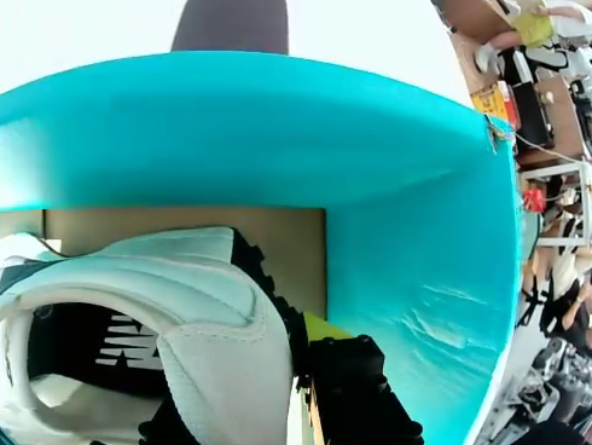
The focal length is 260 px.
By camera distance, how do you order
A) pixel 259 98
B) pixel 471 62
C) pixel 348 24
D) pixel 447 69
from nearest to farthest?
pixel 259 98 → pixel 348 24 → pixel 447 69 → pixel 471 62

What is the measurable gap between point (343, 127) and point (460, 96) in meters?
0.315

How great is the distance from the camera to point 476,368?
0.188 ft

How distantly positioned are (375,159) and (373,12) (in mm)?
277

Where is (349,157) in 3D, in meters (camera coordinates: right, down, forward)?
(0.015, -0.018, 0.069)

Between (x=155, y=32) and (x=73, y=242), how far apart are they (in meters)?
0.184

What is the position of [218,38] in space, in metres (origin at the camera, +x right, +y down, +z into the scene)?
(-0.063, -0.153, 0.165)

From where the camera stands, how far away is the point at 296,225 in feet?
0.576

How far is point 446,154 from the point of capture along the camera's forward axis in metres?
0.059

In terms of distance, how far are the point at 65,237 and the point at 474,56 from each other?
2.591 meters

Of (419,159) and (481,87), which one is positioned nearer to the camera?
(419,159)

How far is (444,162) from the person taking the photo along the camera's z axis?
6.6 cm

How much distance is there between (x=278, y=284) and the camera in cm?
17.2

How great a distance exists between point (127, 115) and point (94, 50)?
0.217 meters

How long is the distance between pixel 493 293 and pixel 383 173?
0.054 meters

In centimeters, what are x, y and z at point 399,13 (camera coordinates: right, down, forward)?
(13.8, -26.5, 22.7)

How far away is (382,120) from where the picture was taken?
45 millimetres

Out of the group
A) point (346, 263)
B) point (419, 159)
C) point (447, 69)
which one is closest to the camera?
point (419, 159)

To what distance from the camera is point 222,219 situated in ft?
0.529

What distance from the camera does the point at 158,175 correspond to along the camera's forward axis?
0.079 m

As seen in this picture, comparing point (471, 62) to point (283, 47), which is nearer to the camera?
point (283, 47)

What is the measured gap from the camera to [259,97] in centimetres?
3.8

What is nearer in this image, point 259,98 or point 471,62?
point 259,98
